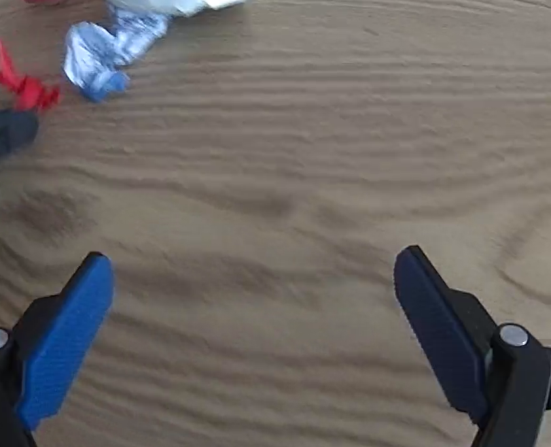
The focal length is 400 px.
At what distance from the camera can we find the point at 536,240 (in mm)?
127

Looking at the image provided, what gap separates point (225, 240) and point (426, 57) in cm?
11.6

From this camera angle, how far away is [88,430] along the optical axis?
0.129 m

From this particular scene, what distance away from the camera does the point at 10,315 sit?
14.8cm

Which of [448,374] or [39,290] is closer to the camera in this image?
[448,374]

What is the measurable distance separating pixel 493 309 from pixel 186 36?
182 mm

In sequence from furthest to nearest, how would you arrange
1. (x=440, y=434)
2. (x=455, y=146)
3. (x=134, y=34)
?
(x=134, y=34)
(x=455, y=146)
(x=440, y=434)

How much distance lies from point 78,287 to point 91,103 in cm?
11.9

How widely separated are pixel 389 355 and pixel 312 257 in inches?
1.71

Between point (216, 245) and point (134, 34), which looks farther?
point (134, 34)

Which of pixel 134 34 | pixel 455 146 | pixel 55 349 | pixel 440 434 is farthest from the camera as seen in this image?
pixel 134 34

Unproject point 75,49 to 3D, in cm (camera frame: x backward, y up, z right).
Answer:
(-15.9, 7.8, -9.4)

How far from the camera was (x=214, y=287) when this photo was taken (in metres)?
0.141

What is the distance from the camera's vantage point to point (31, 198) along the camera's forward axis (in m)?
0.165

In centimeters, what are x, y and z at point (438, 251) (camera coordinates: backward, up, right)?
(-13.3, -1.1, 5.7)

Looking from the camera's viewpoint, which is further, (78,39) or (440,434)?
(78,39)

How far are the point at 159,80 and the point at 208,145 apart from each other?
47mm

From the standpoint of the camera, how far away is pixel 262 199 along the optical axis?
0.487 feet

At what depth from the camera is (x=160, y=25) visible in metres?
0.173

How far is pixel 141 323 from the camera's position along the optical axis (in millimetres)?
140

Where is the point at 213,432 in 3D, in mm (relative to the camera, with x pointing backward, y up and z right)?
(-125, -74, -20)

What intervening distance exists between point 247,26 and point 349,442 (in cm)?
18.2

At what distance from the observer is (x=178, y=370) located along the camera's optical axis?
0.133 meters
